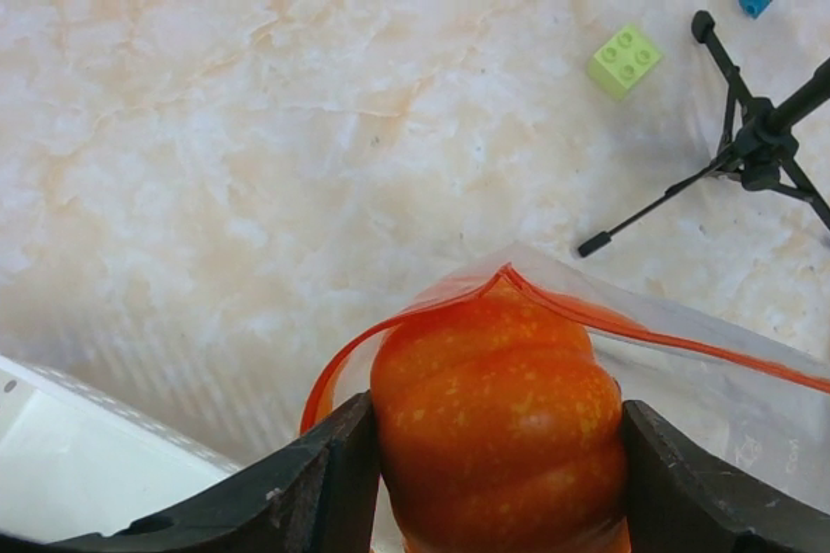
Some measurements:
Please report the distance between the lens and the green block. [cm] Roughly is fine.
40

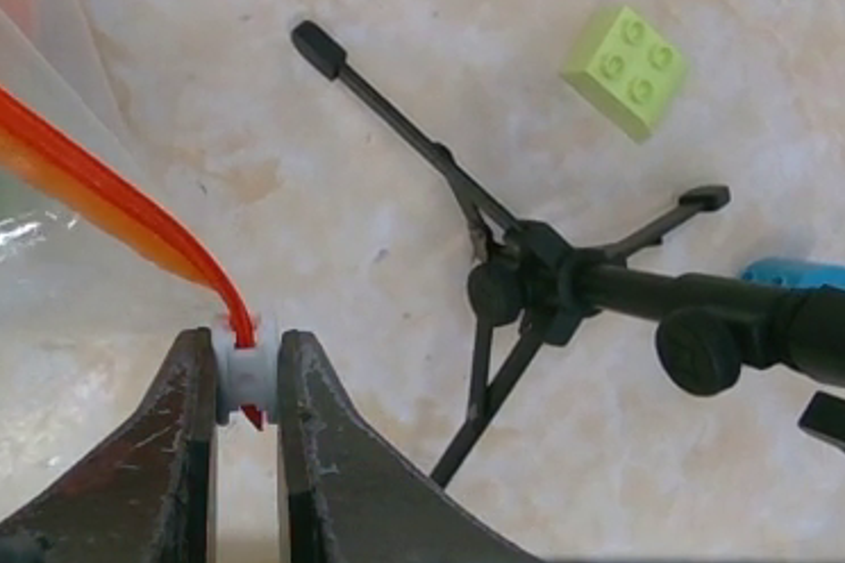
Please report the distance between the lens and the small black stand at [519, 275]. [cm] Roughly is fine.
33

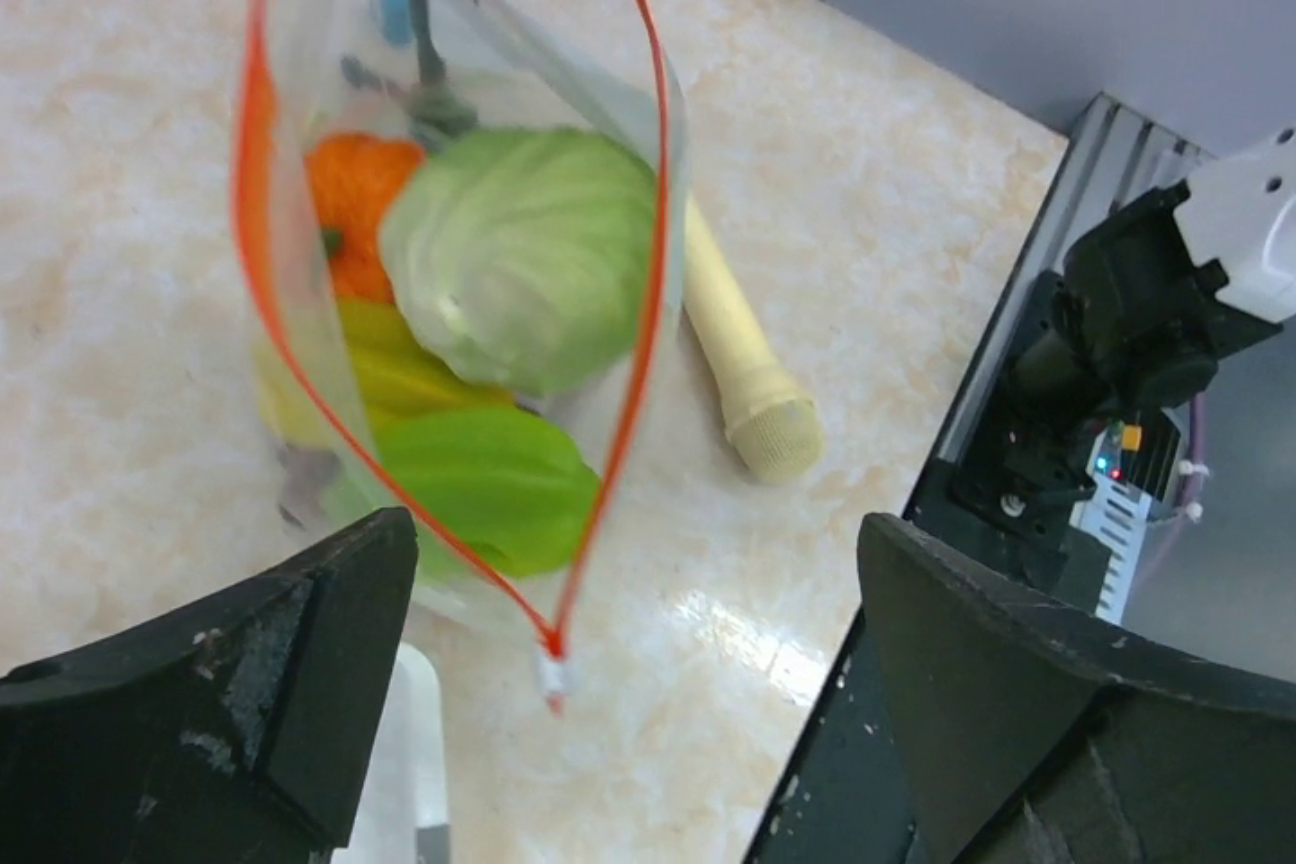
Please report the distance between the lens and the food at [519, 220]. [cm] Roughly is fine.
23

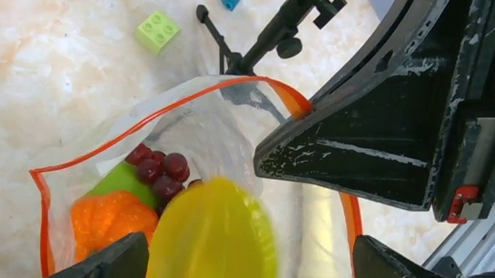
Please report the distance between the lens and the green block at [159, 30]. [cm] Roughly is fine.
43

